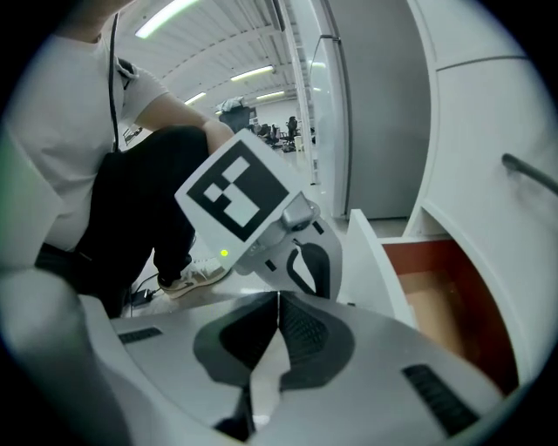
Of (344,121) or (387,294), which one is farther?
(344,121)

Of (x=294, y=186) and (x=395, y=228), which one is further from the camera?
(x=395, y=228)

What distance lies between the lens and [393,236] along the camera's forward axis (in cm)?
42.2

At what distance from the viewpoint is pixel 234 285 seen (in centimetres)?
38.9

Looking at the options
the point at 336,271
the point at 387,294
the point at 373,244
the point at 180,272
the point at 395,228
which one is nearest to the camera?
the point at 387,294

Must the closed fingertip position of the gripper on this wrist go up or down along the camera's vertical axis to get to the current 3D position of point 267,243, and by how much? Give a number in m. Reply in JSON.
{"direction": "up", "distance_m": 0.037}

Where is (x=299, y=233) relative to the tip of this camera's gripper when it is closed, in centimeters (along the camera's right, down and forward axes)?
(2.6, -4.4, 2.1)

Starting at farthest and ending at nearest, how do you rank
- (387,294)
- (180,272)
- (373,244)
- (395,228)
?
(395,228) → (180,272) → (373,244) → (387,294)

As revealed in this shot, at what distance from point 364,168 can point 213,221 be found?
1.623 ft

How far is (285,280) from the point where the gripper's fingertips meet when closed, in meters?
0.023

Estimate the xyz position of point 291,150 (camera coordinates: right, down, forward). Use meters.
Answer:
(0.332, -2.111, 3.487)

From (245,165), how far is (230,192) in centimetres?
2.0

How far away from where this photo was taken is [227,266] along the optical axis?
3.38 inches

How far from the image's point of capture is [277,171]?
0.281 ft

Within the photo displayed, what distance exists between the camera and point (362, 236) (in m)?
0.132

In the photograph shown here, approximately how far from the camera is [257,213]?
87 millimetres

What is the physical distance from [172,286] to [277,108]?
6.076 m

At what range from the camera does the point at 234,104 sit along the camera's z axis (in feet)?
5.426

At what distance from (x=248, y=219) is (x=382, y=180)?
0.530 m

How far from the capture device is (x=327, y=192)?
57.5 cm

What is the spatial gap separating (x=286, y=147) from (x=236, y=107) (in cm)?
204.3

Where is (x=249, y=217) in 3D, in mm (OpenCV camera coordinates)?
(-20, -4, 86)

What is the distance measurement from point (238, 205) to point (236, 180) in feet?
0.050

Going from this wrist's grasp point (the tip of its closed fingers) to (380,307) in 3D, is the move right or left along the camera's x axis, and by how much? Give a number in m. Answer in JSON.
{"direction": "right", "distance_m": 0.086}

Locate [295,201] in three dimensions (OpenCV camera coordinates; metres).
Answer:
(0.011, -0.016, 0.097)

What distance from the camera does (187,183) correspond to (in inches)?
2.63

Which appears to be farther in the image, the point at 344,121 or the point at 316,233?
the point at 344,121
